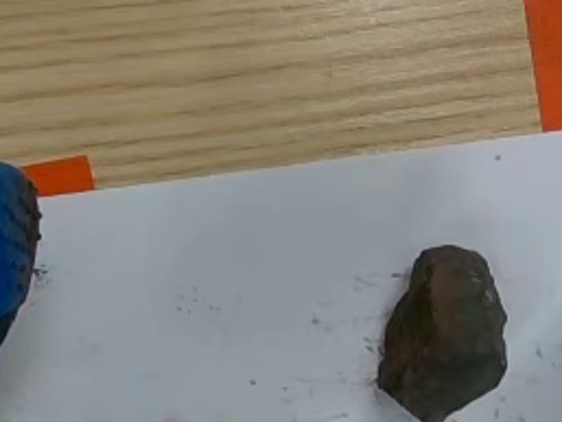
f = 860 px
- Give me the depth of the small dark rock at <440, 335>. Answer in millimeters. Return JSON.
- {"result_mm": 135}
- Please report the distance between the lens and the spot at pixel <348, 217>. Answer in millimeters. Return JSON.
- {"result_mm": 156}
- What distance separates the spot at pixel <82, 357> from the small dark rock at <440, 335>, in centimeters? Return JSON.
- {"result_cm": 6.3}
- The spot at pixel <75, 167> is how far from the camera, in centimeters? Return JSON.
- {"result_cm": 15.4}
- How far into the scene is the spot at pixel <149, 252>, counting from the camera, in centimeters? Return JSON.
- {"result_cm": 15.4}
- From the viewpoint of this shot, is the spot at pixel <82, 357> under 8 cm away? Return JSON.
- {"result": false}
